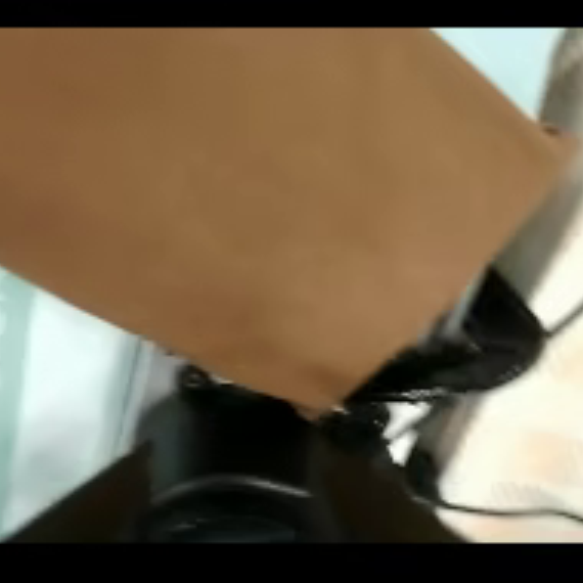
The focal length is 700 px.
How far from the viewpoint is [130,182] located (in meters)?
0.292

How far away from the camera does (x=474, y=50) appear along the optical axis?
1.126 feet

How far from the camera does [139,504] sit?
0.544ft

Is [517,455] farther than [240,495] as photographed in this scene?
Yes

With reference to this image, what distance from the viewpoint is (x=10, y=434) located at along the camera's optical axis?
15.60 inches

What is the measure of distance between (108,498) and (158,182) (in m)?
0.174

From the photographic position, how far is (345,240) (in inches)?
12.60

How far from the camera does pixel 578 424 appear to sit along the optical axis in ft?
1.518

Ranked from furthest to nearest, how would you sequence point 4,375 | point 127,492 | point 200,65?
point 4,375 > point 200,65 > point 127,492

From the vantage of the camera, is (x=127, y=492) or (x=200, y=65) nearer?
(x=127, y=492)

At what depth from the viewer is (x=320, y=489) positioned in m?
0.176

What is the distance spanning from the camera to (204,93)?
28.1 centimetres

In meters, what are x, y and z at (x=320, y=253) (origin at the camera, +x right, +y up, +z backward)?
(0.013, 0.017, -0.321)

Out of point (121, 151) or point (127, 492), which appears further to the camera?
point (121, 151)

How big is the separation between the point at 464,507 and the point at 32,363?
0.296 metres

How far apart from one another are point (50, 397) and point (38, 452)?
0.133 ft

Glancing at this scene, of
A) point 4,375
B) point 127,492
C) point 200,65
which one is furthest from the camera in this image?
point 4,375

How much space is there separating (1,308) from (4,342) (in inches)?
0.82

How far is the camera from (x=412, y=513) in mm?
145

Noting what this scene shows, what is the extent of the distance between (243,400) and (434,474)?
16.5cm

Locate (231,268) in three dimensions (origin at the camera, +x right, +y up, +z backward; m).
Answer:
(-0.027, 0.010, -0.317)

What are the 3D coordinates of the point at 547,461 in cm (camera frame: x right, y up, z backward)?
(16.6, -11.1, -47.2)
